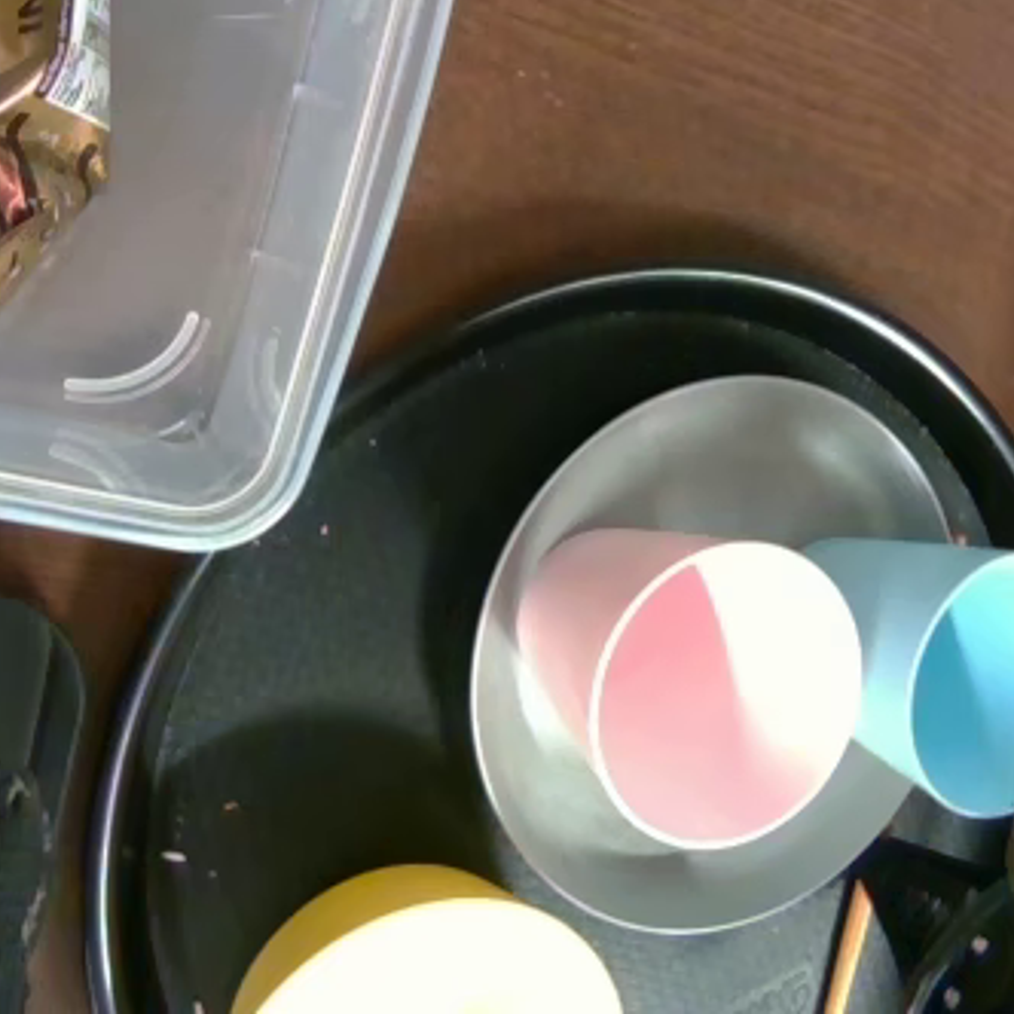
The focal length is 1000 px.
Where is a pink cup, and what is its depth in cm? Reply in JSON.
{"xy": [691, 649], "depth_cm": 25.8}
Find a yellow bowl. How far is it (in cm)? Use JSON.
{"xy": [419, 942], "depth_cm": 26.5}
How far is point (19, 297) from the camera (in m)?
0.254
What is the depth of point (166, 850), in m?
0.282
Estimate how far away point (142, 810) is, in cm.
27.7
